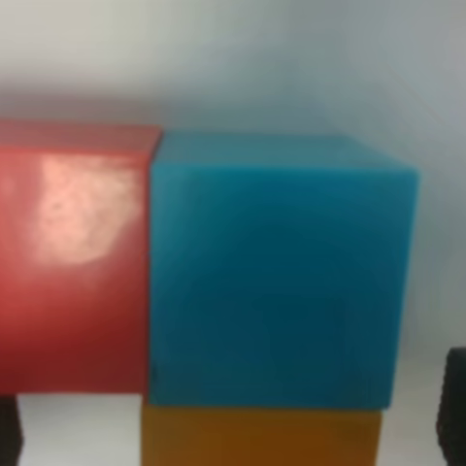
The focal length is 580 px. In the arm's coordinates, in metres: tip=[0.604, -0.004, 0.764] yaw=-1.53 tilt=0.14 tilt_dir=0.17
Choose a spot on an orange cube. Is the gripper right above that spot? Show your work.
Orange cube: at (259, 438)
Going straight down, the gripper lands at: (221, 386)
Offset right in the image ≈ 0.006 m
Offset up in the image ≈ -0.001 m
Image right, in the arm's axes = (cos(yaw), sin(yaw)) = (cos(-1.53), sin(-1.53)) = (0.041, -0.999)
Image up, in the arm's axes = (-sin(yaw), cos(yaw)) = (0.999, 0.041)
Move = offset right × image right + offset up × image up = 0.006 × (0.041, -0.999) + (-0.001) × (0.999, 0.041) = (-0.001, -0.006) m
New position = tip + move = (0.604, -0.004) + (-0.001, -0.006) = (0.603, -0.010) m
Distance to move = √((-0.001)² + (-0.006)²) = 0.006 m
Lined up (within 0.02 m)? 0.006 < 0.02, so yes
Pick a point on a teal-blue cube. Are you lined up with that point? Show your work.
Teal-blue cube: at (274, 273)
Going straight down, the gripper lands at: (221, 386)
Offset right in the image ≈ 0.007 m
Offset up in the image ≈ 0.031 m
Image right, in the arm's axes = (cos(yaw), sin(yaw)) = (cos(-1.53), sin(-1.53)) = (0.041, -0.999)
Image up, in the arm's axes = (-sin(yaw), cos(yaw)) = (0.999, 0.041)
Move = offset right × image right + offset up × image up = 0.007 × (0.041, -0.999) + 0.031 × (0.999, 0.041) = (0.031, -0.006) m
New position = tip + move = (0.604, -0.004) + (0.031, -0.006) = (0.635, -0.010) m
Distance to move = √(0.031² + (-0.006)²) = 0.032 m
Lined up (within 0.02 m)? 0.032 ≥ 0.02, so no
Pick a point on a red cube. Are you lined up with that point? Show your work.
Red cube: at (21, 256)
Going straight down, the gripper lands at: (221, 386)
Offset right in the image ≈ -0.033 m
Offset up in the image ≈ 0.032 m
Image right, in the arm's axes = (cos(yaw), sin(yaw)) = (cos(-1.53), sin(-1.53)) = (0.041, -0.999)
Image up, in the arm's axes = (-sin(yaw), cos(yaw)) = (0.999, 0.041)
Move = offset right × image right + offset up × image up = -0.033 × (0.041, -0.999) + 0.032 × (0.999, 0.041) = (0.031, 0.034) m
New position = tip + move = (0.604, -0.004) + (0.031, 0.034) = (0.635, 0.030) m
Distance to move = √(0.031² + 0.034²) = 0.046 m
Lined up (within 0.02 m)? 0.046 ≥ 0.02, so no
